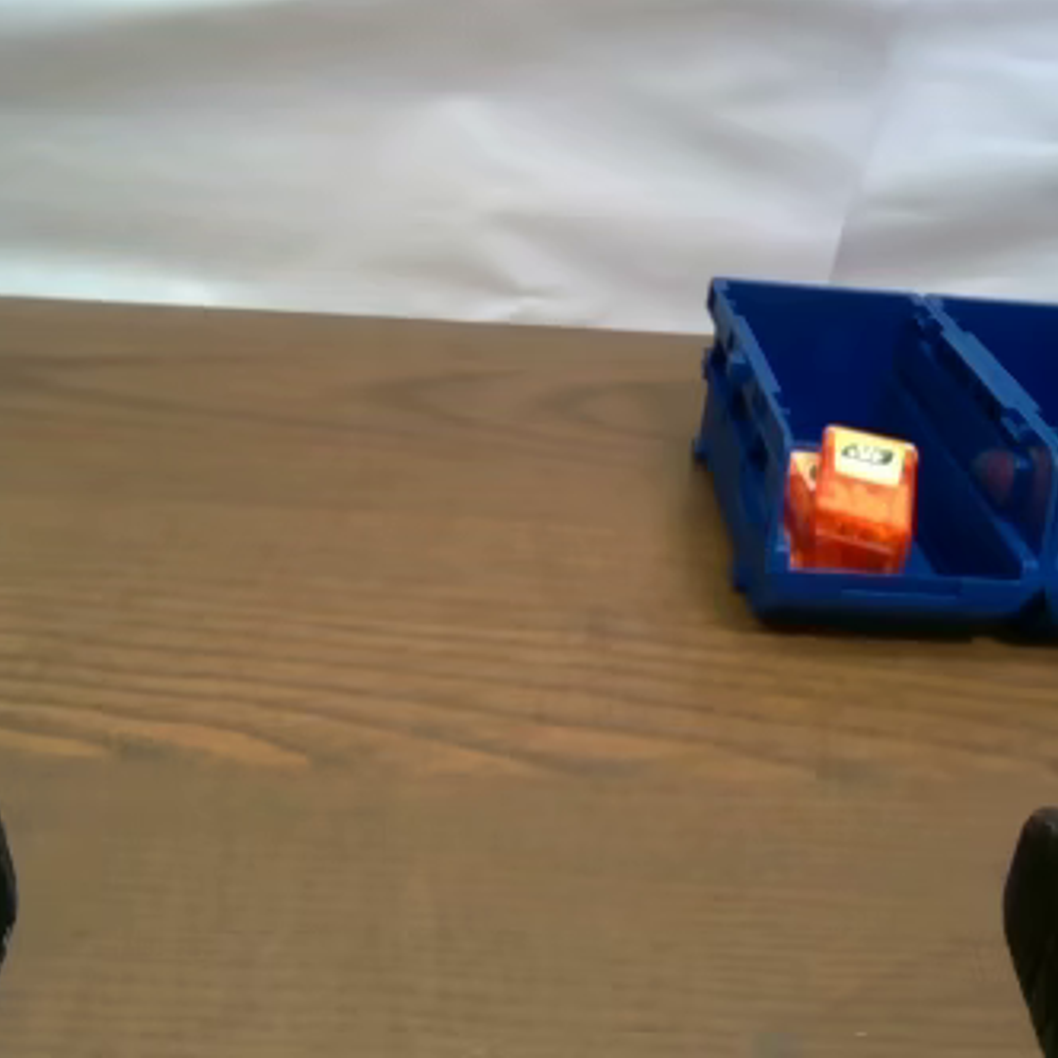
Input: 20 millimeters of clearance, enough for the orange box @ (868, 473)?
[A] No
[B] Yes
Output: A
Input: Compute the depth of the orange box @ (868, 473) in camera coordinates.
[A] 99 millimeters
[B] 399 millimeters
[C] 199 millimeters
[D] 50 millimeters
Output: B
